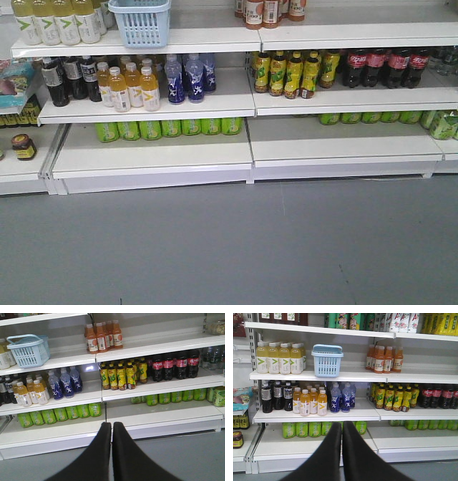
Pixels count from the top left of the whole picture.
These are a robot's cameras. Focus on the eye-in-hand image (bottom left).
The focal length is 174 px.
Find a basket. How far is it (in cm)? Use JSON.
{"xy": [30, 354], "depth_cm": 107.4}
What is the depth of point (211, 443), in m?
1.29
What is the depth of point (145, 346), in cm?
123.2
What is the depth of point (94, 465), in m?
0.07
